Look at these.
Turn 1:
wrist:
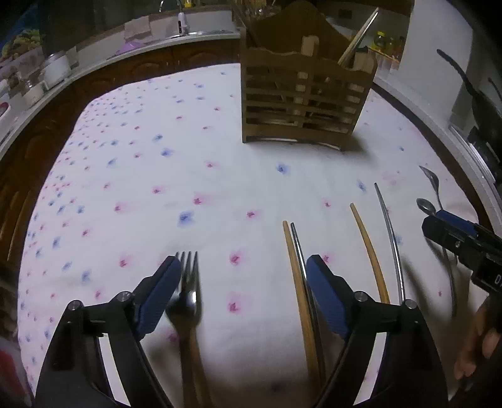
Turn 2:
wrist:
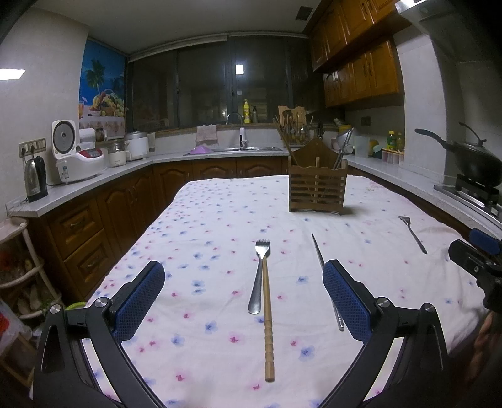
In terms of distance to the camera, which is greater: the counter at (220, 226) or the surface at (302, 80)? the surface at (302, 80)
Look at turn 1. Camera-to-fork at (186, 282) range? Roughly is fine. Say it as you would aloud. one hundred thirty-four millimetres
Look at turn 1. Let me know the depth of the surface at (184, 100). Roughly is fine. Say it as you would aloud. two hundred ninety-seven millimetres
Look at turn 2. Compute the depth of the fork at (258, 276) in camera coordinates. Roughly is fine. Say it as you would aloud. two hundred sixty-one millimetres
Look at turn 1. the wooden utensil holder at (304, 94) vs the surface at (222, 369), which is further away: the wooden utensil holder at (304, 94)
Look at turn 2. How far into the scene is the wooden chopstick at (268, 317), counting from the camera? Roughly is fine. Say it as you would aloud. one hundred ninety-two millimetres
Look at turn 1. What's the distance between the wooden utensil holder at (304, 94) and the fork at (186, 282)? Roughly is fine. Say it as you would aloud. two hundred nine millimetres
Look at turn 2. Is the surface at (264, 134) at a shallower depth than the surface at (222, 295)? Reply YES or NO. NO
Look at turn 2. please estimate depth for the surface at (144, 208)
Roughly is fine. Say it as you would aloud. one thousand three hundred seventy-five millimetres
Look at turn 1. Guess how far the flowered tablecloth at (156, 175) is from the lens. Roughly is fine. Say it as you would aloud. one hundred ninety-four millimetres
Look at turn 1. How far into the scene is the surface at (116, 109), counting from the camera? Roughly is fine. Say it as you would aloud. three hundred three millimetres
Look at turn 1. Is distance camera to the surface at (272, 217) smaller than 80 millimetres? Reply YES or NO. NO
